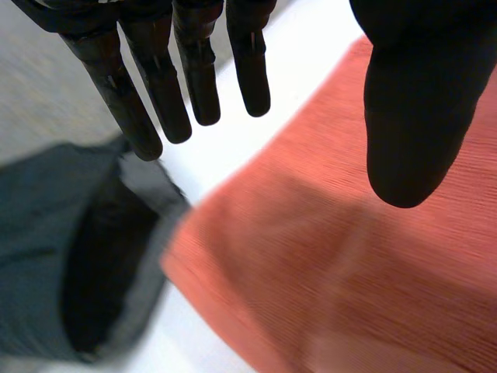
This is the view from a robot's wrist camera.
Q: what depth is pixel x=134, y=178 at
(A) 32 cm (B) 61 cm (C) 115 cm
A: A
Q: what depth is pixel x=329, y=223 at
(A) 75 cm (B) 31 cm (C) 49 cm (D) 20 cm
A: D
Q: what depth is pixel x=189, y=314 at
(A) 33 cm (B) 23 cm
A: B
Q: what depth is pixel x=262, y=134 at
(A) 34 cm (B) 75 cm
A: A
